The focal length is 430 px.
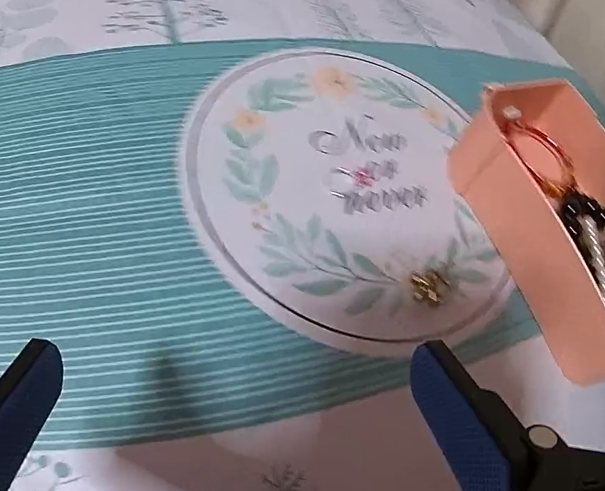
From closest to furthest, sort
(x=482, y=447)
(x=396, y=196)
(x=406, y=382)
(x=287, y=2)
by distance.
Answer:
(x=482, y=447) < (x=406, y=382) < (x=396, y=196) < (x=287, y=2)

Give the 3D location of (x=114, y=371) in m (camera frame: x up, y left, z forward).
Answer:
(-0.050, 0.071, 0.150)

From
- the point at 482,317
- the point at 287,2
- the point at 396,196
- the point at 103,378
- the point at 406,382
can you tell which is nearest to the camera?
the point at 103,378

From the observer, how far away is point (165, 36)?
0.815 feet

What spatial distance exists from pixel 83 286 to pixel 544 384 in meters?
0.229

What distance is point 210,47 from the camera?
251mm

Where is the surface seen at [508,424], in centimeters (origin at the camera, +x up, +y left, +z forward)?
(-3.7, -4.4, 7.6)

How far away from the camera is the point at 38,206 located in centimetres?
17.2

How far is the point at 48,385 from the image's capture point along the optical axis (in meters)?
0.090

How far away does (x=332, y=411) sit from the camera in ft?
0.537

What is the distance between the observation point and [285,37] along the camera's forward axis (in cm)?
27.2

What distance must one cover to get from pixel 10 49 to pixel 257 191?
0.659 ft

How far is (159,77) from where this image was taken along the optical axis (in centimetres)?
22.8

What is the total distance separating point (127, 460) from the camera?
135 millimetres

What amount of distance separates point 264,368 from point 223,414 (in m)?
0.025

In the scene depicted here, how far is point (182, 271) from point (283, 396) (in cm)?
6.7

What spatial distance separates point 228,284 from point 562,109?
0.274m

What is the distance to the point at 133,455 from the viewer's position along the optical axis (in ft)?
0.447

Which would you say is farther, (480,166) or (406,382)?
(480,166)

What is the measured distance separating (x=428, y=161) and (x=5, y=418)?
23.8 cm

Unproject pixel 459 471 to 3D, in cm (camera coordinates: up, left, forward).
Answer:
(-5.1, -3.7, 8.3)

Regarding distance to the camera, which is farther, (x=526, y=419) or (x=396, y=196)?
(x=396, y=196)

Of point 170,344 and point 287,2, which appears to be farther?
point 287,2
